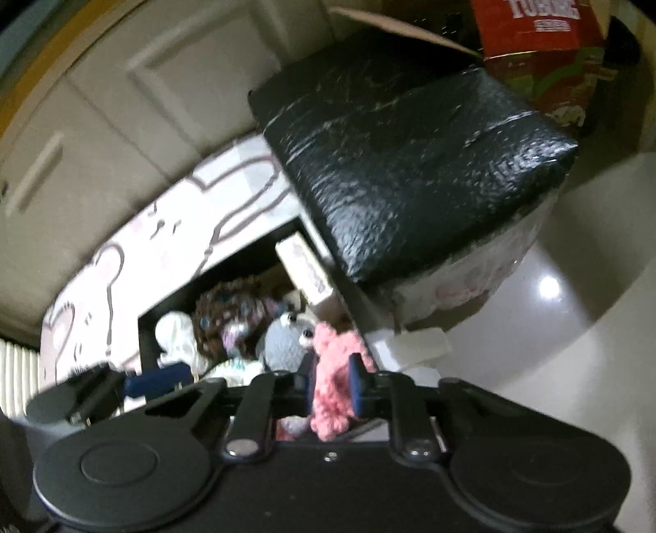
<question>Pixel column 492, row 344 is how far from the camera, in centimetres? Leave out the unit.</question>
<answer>39.1</answer>
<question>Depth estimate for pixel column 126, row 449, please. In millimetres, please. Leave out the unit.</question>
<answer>46</answer>
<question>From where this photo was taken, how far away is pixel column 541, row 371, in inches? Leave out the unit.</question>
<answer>14.0</answer>
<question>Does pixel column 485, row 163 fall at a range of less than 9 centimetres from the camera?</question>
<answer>no</answer>
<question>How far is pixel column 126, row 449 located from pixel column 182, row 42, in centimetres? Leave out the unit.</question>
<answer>45.6</answer>
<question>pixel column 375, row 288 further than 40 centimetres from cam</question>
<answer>no</answer>
